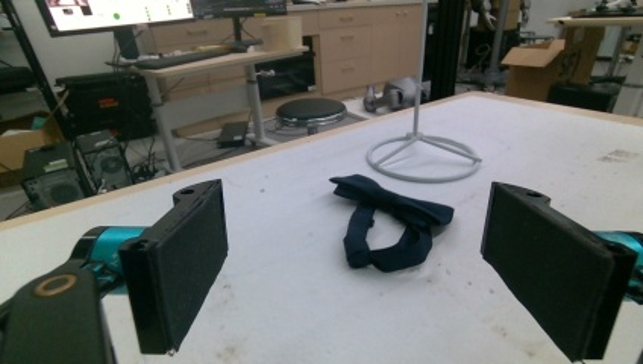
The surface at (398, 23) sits 304.6 cm from the camera.
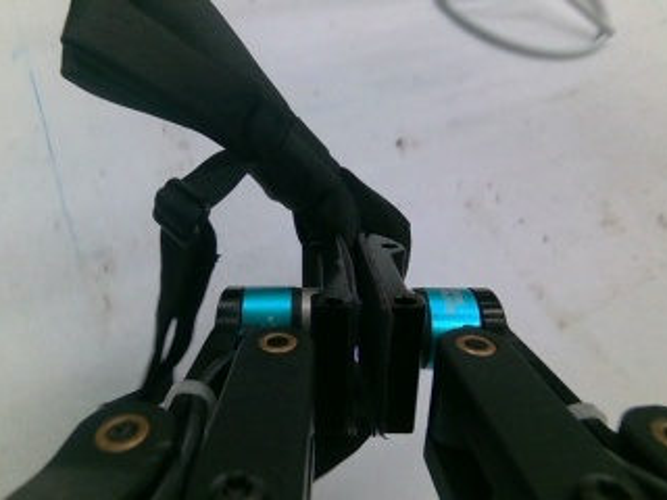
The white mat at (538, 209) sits 24.1 cm from the camera.
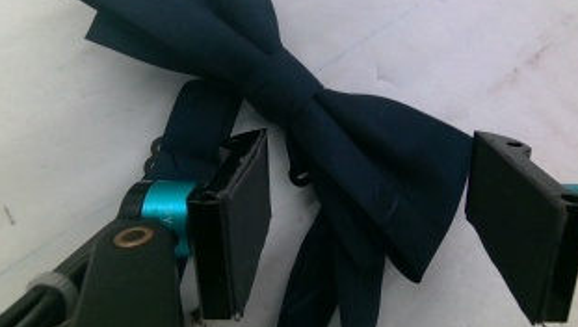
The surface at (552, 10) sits 13.4 cm from the camera.
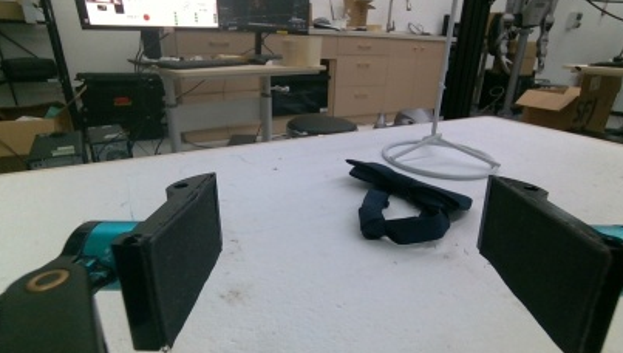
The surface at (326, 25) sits 278.6 cm from the camera.
